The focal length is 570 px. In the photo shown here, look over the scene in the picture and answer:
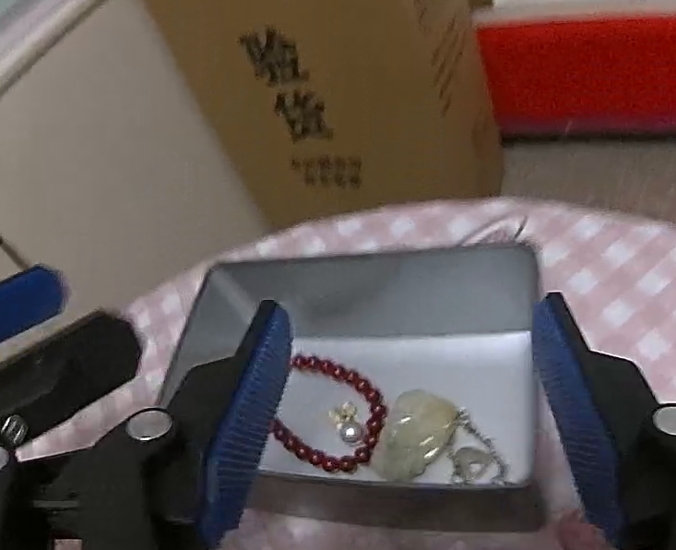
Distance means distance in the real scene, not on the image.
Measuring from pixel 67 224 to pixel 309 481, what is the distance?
30.73 inches

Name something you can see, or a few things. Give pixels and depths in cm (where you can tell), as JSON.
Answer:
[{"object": "open silver tin", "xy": [371, 279], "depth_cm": 23.9}, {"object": "tall cardboard box", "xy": [323, 6], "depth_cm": 74.5}, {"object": "dark red bead bracelet", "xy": [356, 384]}, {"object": "pale green jade pendant", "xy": [416, 436], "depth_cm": 23.0}]

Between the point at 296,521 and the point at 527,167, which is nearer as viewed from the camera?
the point at 296,521

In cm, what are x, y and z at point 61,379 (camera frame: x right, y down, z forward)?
(-6.1, 2.5, 11.5)

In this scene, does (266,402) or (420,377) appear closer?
(266,402)

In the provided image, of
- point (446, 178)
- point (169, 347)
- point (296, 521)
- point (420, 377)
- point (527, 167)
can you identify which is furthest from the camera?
point (527, 167)

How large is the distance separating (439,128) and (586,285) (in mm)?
681

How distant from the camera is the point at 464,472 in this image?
0.733ft

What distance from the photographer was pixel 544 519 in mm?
193

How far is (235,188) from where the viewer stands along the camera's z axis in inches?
46.20

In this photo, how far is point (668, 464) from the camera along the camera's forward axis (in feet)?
0.23

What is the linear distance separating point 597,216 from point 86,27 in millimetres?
829

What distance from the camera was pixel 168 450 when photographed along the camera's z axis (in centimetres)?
8.1

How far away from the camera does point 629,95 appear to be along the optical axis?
1057 millimetres

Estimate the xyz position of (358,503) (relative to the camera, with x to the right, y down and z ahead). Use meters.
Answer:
(0.005, 0.081, 0.191)

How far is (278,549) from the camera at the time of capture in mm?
233

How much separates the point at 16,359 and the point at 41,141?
30.53 inches

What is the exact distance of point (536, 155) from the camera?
1.29 m
